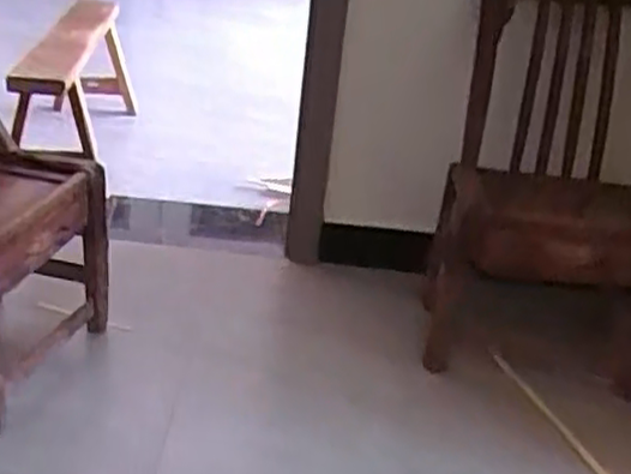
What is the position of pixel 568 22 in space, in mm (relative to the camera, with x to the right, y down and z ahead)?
(436, -372, 1564)

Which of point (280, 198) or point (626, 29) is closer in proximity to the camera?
point (626, 29)

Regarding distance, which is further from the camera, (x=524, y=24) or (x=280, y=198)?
(x=280, y=198)

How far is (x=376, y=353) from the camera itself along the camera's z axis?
62.69 inches

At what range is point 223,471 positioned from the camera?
1.443 meters

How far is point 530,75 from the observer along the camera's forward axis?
1.525m

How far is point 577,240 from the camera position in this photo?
1.496 meters

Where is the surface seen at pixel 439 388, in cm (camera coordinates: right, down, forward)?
(22.0, 27.0, 152.0)

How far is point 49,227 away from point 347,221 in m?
0.705

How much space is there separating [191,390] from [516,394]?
0.570 metres

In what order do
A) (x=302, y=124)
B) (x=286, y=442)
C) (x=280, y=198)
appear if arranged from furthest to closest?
(x=280, y=198)
(x=302, y=124)
(x=286, y=442)

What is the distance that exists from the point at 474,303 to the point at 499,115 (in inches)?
12.90

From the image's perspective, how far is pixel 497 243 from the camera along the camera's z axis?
147.3 cm

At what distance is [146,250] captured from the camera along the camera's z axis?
76.22 inches

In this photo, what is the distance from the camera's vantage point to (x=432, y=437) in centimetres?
143.7

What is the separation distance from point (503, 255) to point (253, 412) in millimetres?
506

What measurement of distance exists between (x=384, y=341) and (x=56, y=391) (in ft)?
2.048

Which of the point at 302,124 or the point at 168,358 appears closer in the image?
the point at 168,358

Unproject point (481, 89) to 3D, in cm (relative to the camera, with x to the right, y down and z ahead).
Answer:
(28.6, -25.5, 153.3)

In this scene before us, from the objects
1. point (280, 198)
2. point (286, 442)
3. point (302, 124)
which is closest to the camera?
point (286, 442)

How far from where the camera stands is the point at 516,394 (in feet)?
4.942

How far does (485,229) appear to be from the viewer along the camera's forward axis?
4.835ft

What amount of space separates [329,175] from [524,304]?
1.584 feet
